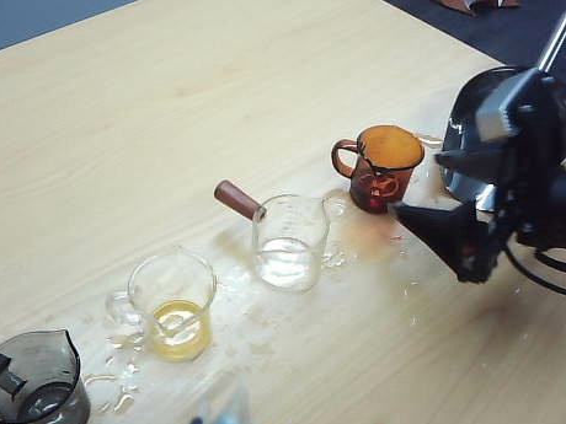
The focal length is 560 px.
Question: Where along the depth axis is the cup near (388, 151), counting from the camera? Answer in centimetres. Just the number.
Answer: 49.6

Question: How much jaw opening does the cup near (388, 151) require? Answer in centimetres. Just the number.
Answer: 6.9

